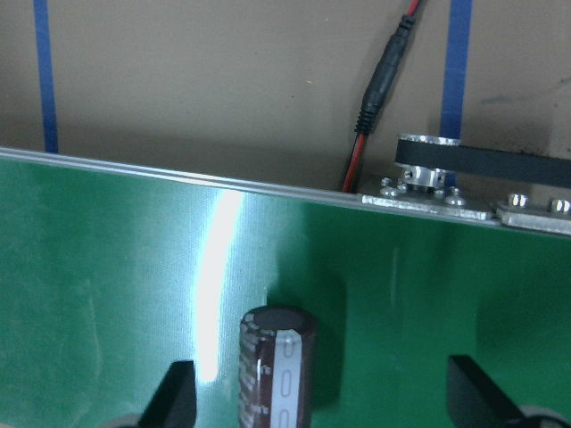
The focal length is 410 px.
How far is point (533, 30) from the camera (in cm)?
19.2
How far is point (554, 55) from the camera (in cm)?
19.2
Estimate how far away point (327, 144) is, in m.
0.224
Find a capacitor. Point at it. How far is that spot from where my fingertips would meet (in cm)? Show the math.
Where the fingertips would meet: pixel (318, 366), depth ≈ 16.0 cm
Capacitor: pixel (277, 333), depth ≈ 15.0 cm
Ahead = object depth - fingertip depth = 15.0 - 16.0 = -1.0 cm
Right of the fingertips ≈ -1.6 cm
Down from the fingertips ≈ -1.5 cm
Distance = sqrt(ahead^2 + right^2 + down^2) = sqrt((-1.0)^2 + (-1.6)^2 + (-1.5)^2) = 2.4 cm
